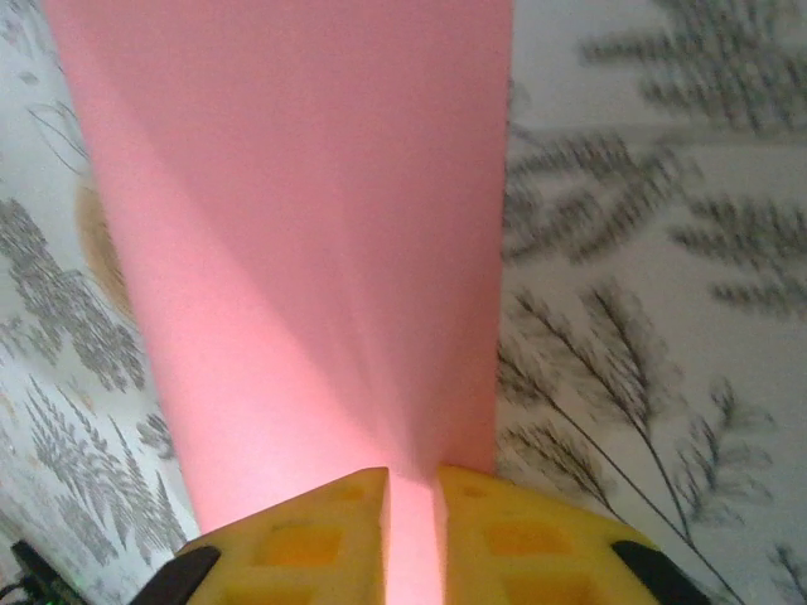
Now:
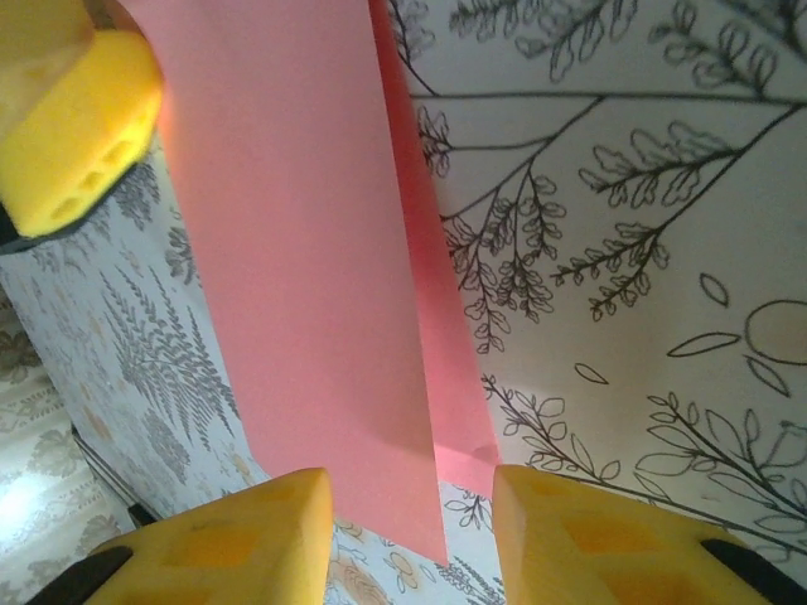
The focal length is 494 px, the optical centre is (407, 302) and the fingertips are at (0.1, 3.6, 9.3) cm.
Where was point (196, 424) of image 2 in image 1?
[137, 542]
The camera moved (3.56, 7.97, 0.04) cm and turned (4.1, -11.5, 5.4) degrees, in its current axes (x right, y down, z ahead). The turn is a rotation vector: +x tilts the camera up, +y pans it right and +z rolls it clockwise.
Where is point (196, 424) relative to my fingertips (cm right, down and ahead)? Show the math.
Same point in image 1: (137, 542)
Lens distortion: small
With the camera's turn undone = (137, 542) rotated by (-4.1, 11.5, -5.4) degrees = (270, 585)
Disparity in y = 585 − 424 = 161 px
Pixels from centre = 585 − 302 = 283 px
Depth = (focal length × move down − pixels from centre × move ahead) / disparity = (494 × 7.97 − 283 × 0.04) / 161 = (3937.18 − 11.32) / 161 = 3925.86 / 161 = 24.4 cm
Right of the camera = (x − centre x) × depth / focal length = (196 − 407) × 24.4 / 494 = -10.4 cm
Down from the camera = (y − centre y) × depth / focal length = (424 − 302) × 24.4 / 494 = 6.0 cm
Offset = (right, down, depth) − fingertips = (-10.4, 6.0, 24.4) − (0.1, 3.6, 9.3) = (-10.5, 2.4, 15.1) cm
Would closing now pinch that exact spot? no
